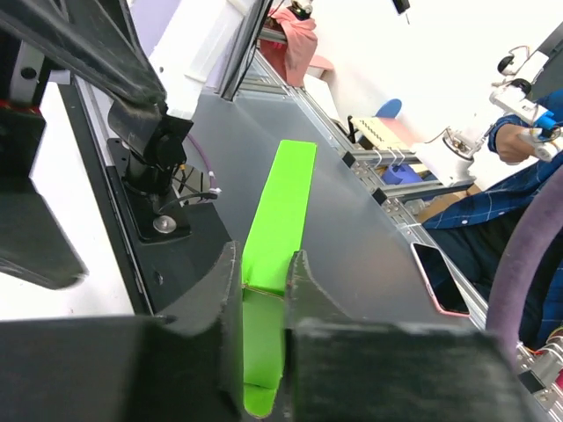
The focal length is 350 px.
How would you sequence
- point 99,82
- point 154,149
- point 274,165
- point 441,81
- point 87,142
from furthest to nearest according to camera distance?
point 441,81
point 87,142
point 154,149
point 274,165
point 99,82

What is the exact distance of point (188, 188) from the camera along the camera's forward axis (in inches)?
20.93

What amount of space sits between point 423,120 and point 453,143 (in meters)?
1.43

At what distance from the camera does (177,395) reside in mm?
55

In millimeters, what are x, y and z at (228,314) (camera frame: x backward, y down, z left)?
(-89, 26, 13)

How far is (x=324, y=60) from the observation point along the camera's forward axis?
2625mm

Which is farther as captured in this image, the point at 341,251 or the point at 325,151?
the point at 325,151

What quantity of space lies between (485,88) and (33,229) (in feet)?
7.47

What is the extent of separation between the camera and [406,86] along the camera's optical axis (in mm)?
2222

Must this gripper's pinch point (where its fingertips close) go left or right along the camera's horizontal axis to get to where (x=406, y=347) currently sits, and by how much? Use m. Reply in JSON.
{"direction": "right", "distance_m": 0.017}

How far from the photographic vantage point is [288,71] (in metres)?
1.38

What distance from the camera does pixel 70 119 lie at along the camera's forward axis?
0.53m

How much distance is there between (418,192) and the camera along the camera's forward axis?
814 mm

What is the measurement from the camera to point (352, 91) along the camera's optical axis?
2512 mm

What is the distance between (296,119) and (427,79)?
5.457 feet

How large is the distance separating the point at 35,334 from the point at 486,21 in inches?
94.09

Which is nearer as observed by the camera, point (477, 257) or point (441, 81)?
point (477, 257)

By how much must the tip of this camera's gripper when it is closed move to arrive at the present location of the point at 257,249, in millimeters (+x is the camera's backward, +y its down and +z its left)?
(-2, -2, 5)

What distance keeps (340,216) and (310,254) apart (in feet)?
0.45

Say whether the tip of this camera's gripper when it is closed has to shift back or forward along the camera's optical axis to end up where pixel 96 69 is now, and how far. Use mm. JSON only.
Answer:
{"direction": "back", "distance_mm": 45}

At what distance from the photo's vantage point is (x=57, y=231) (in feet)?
0.53

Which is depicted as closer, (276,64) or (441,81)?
(276,64)

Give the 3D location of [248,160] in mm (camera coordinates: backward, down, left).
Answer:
(-653, -103, 59)

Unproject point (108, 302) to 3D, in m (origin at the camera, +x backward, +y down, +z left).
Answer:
(-0.374, 0.096, 0.186)

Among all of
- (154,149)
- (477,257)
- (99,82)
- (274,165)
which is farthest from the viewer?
(477,257)

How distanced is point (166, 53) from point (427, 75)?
7.110ft

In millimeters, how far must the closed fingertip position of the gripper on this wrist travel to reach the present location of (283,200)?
41
